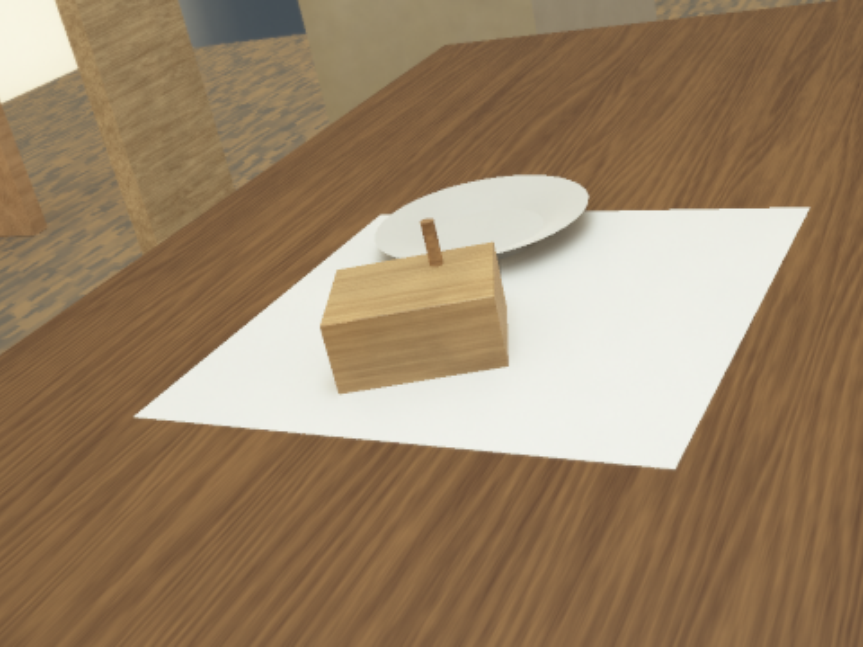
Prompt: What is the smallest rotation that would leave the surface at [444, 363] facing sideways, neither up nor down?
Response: About 0°

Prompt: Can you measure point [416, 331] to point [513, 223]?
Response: About 20.4 centimetres

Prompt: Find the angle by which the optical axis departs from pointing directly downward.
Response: About 65°

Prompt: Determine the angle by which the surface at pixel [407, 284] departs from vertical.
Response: About 90°

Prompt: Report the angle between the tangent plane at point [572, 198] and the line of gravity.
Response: About 72°

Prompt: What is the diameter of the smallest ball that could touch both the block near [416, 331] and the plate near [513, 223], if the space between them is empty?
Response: About 4.3 centimetres

